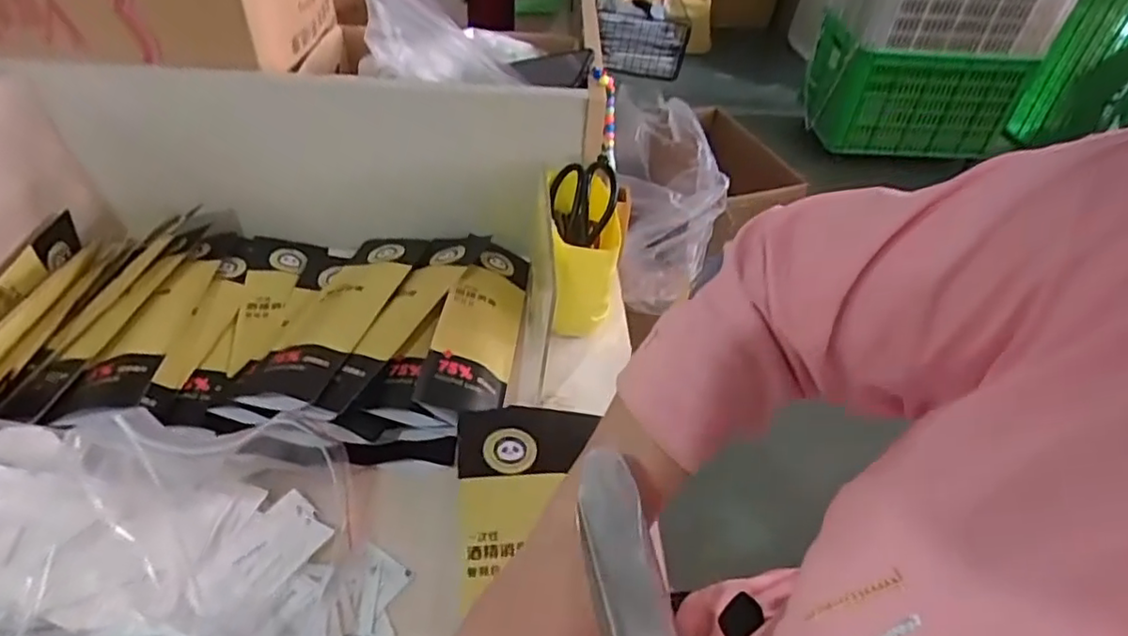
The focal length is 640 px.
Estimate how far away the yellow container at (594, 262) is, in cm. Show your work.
Endpoints: (575, 169), (578, 338)
Physical size ≈ 17.4 cm
Apparent size = √((578 - 575)² + (338 - 169)²) = 169 px
Distance = focal length · physical size / apparent size = 640 · 17.4 / 169 = 65.9 cm
